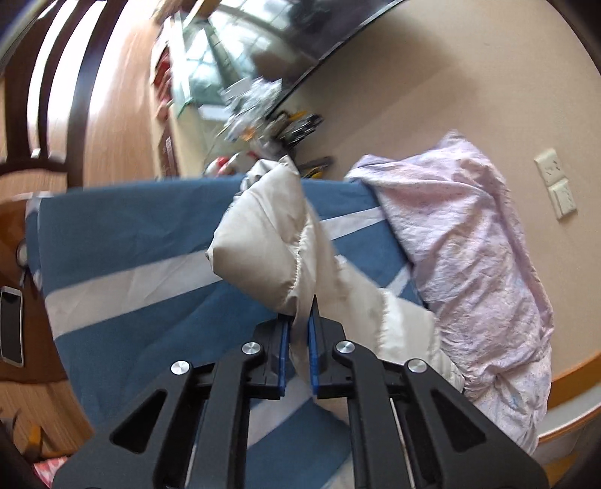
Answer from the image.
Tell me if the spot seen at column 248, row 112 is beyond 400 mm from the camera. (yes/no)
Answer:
Yes
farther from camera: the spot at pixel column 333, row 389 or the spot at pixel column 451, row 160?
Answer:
spot at pixel column 451, row 160
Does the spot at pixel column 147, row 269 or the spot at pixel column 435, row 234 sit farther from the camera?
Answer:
spot at pixel column 435, row 234
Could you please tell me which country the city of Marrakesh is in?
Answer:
Morocco
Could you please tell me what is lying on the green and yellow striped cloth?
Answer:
The striped cloth is actually blue and white, and a crumpled cream-coloured fabric item is lying on it.
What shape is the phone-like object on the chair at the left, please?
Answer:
It is a thin rectangle with rounded corners.
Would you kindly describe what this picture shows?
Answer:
A black two-fingered gripper is reaching towards a puffy cream fabric item on a striped cloth, with a pale pink cloth, wooden chairs and a cluttered surface with a dark screen around it in an indoor room.
